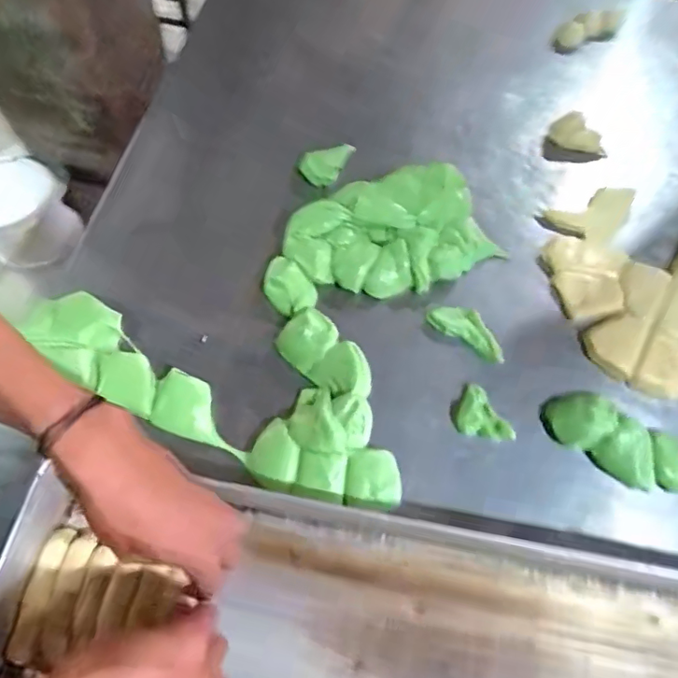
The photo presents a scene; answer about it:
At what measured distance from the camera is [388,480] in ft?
1.509

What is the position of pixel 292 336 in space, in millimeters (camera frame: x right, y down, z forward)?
(-45, -2, 512)

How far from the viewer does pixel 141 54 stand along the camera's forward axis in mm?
1365

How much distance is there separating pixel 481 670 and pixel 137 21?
154.1 cm

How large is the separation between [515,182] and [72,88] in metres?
1.311

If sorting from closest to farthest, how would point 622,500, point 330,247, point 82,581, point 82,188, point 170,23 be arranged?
point 82,581 < point 622,500 < point 330,247 < point 82,188 < point 170,23

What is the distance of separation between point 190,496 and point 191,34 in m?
2.129

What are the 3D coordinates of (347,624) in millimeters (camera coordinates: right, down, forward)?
(7, 232, 428)

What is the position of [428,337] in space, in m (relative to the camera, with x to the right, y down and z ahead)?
(0.092, -0.002, 0.545)

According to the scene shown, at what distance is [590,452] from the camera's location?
49.3 cm

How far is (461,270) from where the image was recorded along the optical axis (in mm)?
575

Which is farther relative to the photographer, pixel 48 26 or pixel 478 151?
pixel 48 26

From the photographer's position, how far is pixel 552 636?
1.404 feet

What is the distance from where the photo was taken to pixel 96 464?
32.8 cm

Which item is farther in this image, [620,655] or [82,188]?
[82,188]

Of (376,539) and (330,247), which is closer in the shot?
(376,539)

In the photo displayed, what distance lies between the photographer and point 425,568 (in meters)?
0.447

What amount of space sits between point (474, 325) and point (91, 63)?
1.336 metres

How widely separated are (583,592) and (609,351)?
23.1 centimetres

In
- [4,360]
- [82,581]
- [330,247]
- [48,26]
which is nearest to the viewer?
[4,360]

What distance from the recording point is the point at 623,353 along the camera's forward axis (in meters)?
0.532

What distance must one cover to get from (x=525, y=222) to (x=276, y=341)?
0.337m

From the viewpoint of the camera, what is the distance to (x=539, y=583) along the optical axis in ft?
1.459
